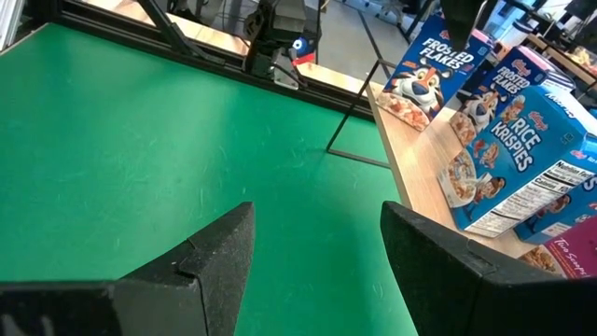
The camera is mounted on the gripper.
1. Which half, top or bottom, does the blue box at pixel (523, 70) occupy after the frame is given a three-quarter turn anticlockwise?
bottom
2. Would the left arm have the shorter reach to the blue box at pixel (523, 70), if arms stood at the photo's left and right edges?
no
